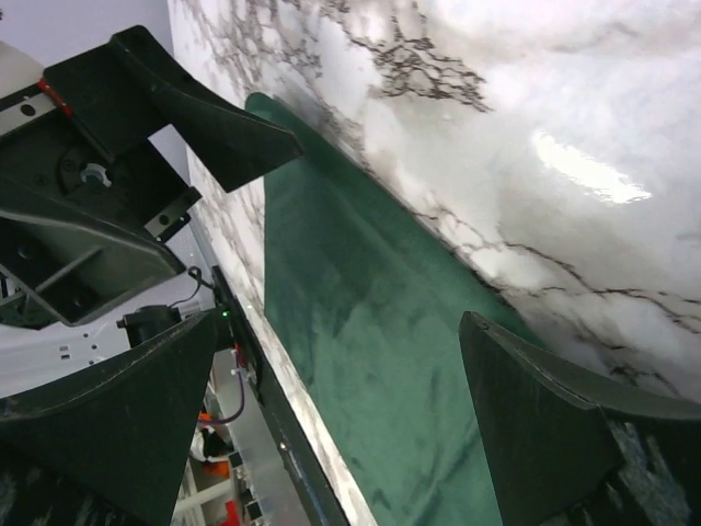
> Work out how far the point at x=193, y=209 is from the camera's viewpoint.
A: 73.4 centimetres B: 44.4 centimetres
A: 73.4 centimetres
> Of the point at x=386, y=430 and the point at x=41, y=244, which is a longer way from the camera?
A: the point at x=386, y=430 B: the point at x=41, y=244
A: the point at x=386, y=430
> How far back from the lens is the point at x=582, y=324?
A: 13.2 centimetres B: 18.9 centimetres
A: 13.2 centimetres
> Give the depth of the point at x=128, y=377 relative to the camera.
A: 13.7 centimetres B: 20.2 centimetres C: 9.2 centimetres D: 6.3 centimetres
C: 9.2 centimetres
